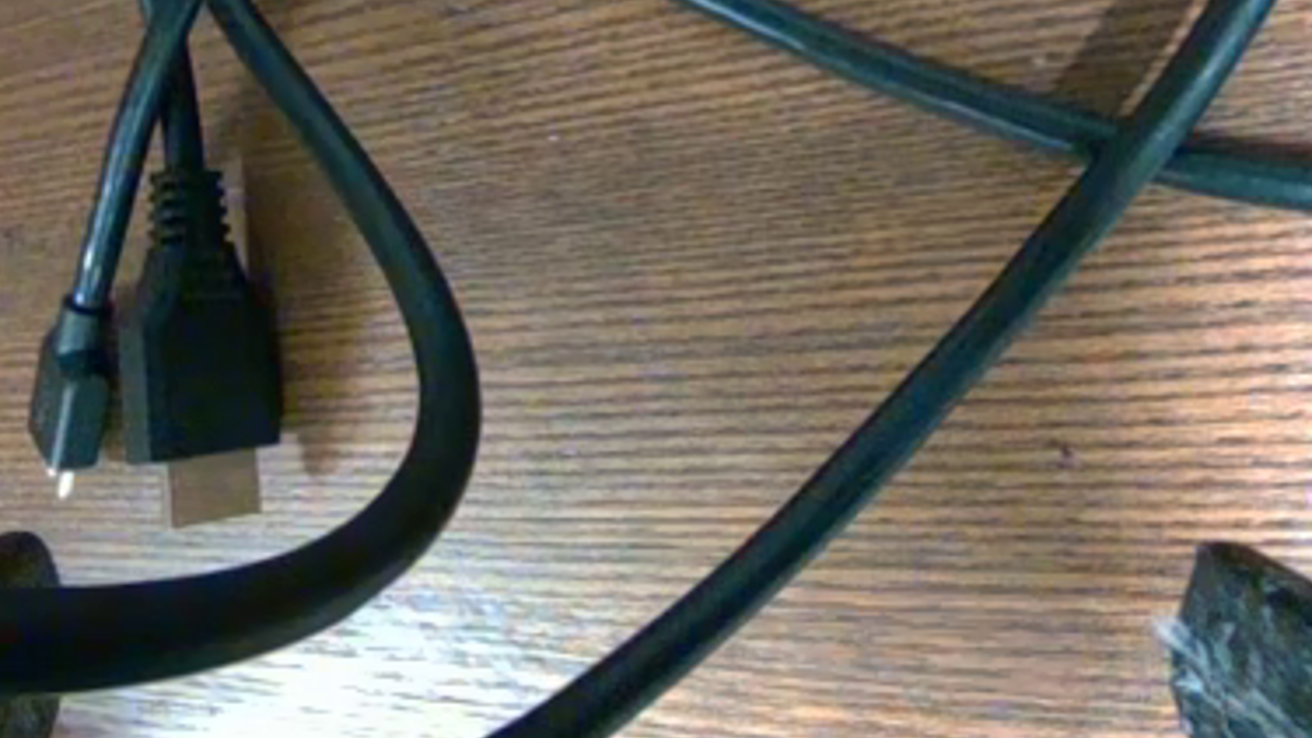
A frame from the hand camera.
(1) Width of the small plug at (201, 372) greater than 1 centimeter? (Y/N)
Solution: Y
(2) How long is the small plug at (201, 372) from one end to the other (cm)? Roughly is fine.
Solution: 4
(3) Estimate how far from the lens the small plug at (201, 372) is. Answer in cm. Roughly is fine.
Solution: 16
